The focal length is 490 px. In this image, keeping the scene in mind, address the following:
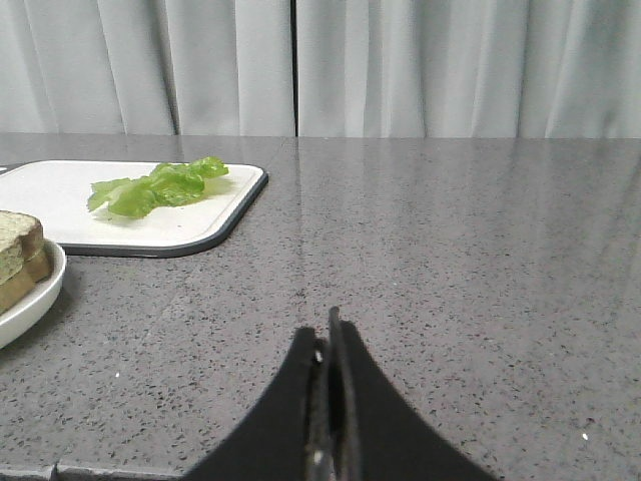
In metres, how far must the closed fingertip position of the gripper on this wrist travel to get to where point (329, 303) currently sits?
0.205

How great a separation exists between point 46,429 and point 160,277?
0.469ft

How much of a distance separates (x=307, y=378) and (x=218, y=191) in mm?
439

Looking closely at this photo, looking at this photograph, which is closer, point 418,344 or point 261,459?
point 261,459

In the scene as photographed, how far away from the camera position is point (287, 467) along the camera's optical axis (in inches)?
2.47

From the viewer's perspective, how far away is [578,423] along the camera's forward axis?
8.85 inches

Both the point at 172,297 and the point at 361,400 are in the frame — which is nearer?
the point at 361,400

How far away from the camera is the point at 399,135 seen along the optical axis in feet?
2.443

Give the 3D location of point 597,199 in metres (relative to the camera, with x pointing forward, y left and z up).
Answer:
(0.492, -0.277, 0.029)

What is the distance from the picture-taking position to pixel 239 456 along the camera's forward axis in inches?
2.60

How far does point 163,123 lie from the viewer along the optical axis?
798 millimetres

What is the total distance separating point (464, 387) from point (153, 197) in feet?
1.112

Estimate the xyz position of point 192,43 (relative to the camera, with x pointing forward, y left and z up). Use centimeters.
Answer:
(74.8, 18.8, 27.9)

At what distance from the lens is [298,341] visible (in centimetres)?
10.4

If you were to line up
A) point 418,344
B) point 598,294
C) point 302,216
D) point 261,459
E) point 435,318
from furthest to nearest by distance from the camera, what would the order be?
point 302,216 → point 598,294 → point 435,318 → point 418,344 → point 261,459

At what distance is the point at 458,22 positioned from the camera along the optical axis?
0.686 metres

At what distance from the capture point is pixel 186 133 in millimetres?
811

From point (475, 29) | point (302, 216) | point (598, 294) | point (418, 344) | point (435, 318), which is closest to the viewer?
point (418, 344)

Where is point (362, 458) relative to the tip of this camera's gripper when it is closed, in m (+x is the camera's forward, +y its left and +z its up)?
(-0.052, -0.003, 0.002)

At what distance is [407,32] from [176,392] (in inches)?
23.22

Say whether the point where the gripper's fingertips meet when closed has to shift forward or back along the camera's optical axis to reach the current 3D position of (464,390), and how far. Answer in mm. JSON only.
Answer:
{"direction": "forward", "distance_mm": 128}

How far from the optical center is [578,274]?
1.154 feet

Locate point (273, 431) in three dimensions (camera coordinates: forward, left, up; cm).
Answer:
(7.2, 0.6, -3.0)

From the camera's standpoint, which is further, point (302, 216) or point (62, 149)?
point (62, 149)

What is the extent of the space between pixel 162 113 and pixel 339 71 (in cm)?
29.0

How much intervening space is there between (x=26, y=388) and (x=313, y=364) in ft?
0.727

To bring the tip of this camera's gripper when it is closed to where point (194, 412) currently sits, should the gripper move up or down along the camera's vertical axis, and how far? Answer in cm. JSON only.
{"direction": "down", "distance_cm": 5.4}
